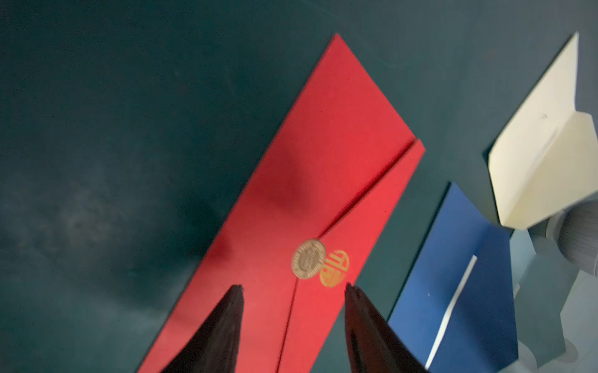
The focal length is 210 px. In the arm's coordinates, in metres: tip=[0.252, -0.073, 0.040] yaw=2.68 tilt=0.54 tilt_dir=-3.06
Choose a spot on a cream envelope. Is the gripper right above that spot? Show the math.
Cream envelope: at (543, 165)
Going straight down, the gripper lands at: (271, 262)
Gap right in the image: about 0.386 m
Gap up in the image: about 0.028 m
Image right, in the arm's axes = (cos(yaw), sin(yaw)) = (cos(2.68), sin(2.68)) = (-0.895, 0.445)
Image up, in the arm's axes = (-sin(yaw), cos(yaw)) = (-0.445, -0.895)
Move = gap right * image right + gap up * image up = 0.386 * (-0.895, 0.445) + 0.028 * (-0.445, -0.895) = (-0.358, 0.147) m
Target = tip + move = (0.252, -0.073) + (-0.358, 0.147) = (-0.106, 0.074) m
Length of the move = sqrt((-0.358)^2 + 0.147^2) = 0.387 m
Lined up (within 0.02 m)? 0.387 >= 0.02, so no
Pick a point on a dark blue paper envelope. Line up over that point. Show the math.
Dark blue paper envelope: at (451, 320)
Going straight down, the gripper lands at: (271, 262)
Gap right in the image: about 0.212 m
Gap up in the image: about -0.127 m
Image right, in the arm's axes = (cos(yaw), sin(yaw)) = (cos(2.68), sin(2.68)) = (-0.895, 0.445)
Image up, in the arm's axes = (-sin(yaw), cos(yaw)) = (-0.445, -0.895)
Move = gap right * image right + gap up * image up = 0.212 * (-0.895, 0.445) + (-0.127) * (-0.445, -0.895) = (-0.133, 0.208) m
Target = tip + move = (0.252, -0.073) + (-0.133, 0.208) = (0.119, 0.135) m
Length of the move = sqrt((-0.133)^2 + 0.208^2) = 0.247 m
Lined up already (within 0.02 m)? 0.247 >= 0.02, so no
